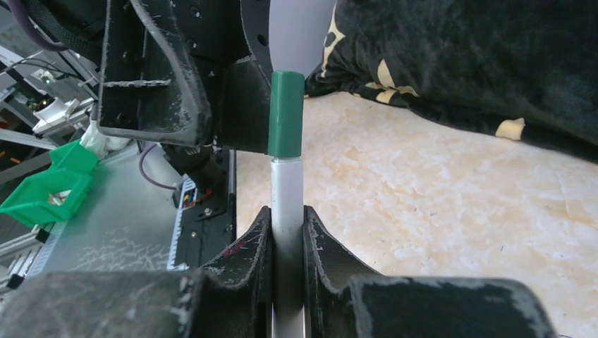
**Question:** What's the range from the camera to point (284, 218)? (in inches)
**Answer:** 4.4 inches

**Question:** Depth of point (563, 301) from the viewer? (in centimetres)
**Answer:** 31.4 centimetres

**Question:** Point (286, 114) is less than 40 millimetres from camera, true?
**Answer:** no

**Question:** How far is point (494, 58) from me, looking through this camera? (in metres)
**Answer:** 0.415 metres

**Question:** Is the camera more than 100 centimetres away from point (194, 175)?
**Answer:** no

